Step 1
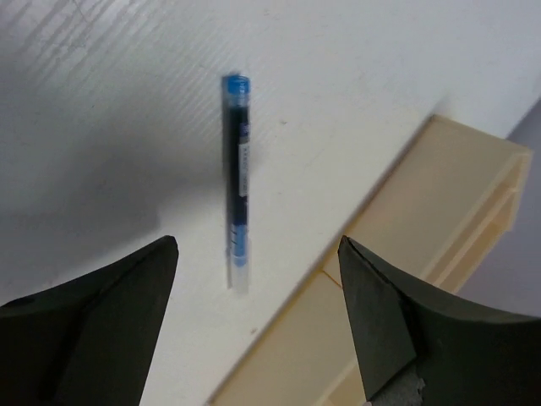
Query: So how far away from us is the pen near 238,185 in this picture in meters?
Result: 0.17 metres
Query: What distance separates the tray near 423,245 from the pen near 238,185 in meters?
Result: 0.16 metres
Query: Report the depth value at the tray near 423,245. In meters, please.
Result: 0.25 metres
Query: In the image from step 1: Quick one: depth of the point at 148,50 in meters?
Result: 0.11 metres
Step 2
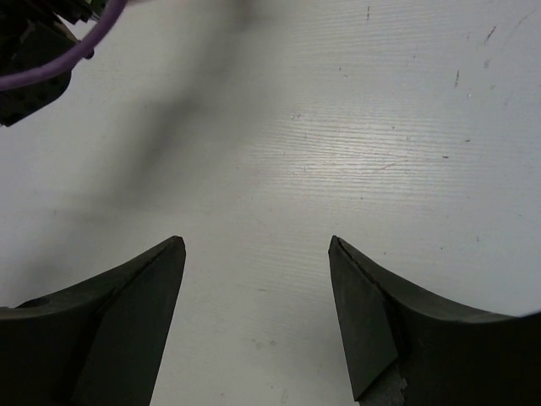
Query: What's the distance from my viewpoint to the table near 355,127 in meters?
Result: 0.31 metres
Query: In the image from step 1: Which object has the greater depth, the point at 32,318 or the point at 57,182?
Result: the point at 57,182
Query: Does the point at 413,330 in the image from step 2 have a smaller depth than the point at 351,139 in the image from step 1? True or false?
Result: true
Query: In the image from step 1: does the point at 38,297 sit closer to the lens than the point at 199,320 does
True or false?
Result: true
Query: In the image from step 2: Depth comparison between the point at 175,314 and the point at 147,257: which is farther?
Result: the point at 175,314
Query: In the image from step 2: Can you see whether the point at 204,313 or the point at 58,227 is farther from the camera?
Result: the point at 58,227
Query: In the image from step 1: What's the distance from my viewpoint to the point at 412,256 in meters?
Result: 0.26 metres
